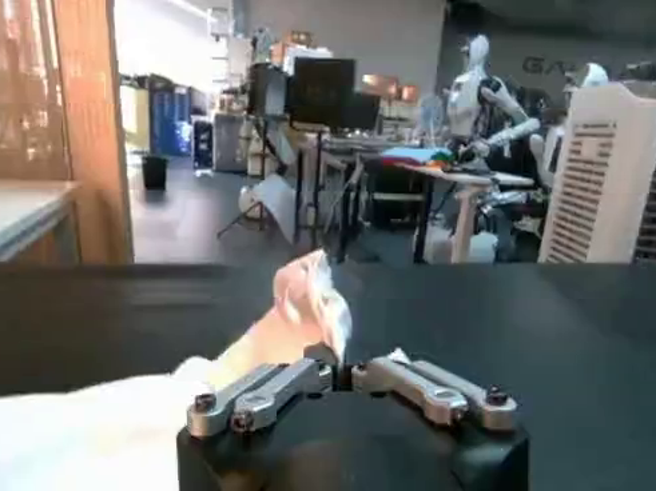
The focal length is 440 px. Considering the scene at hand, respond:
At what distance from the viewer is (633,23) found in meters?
6.52

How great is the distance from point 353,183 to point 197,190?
3.21 meters

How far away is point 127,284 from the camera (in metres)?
0.51

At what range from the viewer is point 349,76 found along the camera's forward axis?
7.318 feet

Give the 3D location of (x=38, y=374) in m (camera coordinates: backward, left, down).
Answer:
(-0.342, 0.230, 0.102)

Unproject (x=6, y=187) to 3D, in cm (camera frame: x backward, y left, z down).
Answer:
(-94.3, 70.8, -12.8)

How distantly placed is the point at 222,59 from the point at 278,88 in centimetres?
373.6

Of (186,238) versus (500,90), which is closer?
(500,90)

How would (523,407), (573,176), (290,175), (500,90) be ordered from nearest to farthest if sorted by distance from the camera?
(523,407)
(573,176)
(500,90)
(290,175)

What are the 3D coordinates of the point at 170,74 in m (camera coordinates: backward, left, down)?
(-6.112, 2.215, -2.409)

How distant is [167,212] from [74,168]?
2.97m

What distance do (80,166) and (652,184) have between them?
4.954 feet

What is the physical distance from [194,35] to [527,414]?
678.1 centimetres

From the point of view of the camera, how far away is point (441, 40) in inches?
254.22

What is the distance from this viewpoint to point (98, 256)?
3.508 ft

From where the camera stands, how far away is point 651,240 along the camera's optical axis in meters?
1.25

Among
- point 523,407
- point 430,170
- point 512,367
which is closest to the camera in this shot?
point 523,407

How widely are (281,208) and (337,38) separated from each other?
403.3 cm

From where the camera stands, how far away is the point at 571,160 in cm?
149.0

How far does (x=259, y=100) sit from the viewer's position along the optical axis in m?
3.06

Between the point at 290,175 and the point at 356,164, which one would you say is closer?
the point at 356,164

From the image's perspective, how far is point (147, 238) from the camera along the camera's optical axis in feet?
10.80

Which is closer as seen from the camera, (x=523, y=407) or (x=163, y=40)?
(x=523, y=407)
